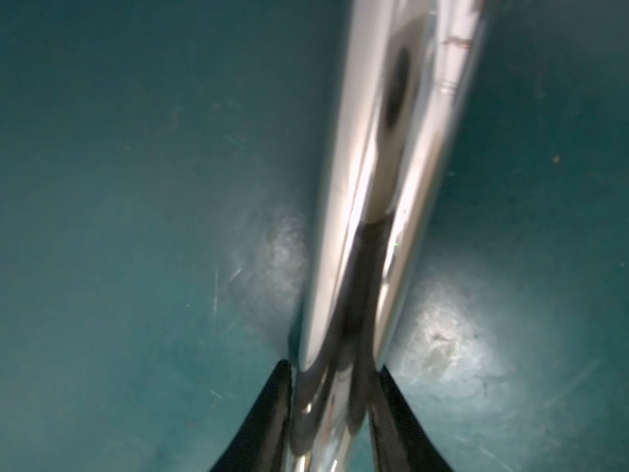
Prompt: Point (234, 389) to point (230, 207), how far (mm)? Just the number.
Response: 78

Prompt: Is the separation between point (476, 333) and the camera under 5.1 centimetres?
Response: no

